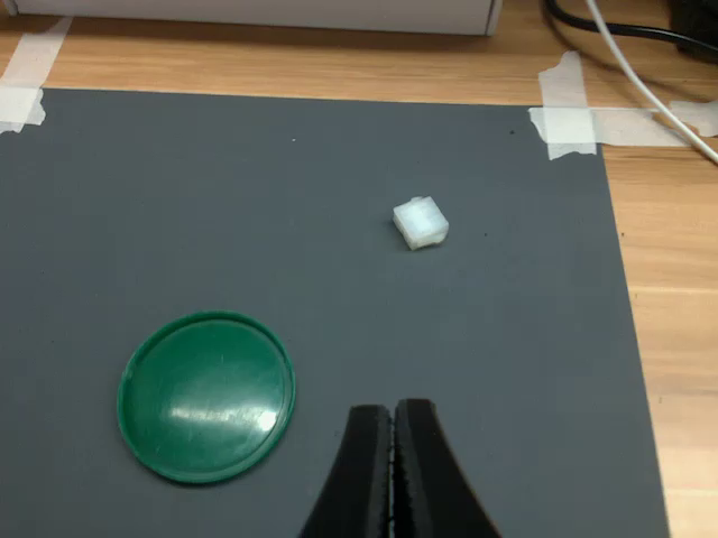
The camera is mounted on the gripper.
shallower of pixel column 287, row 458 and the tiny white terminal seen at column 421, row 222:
pixel column 287, row 458
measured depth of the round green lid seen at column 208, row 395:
0.339m
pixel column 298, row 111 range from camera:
0.439m
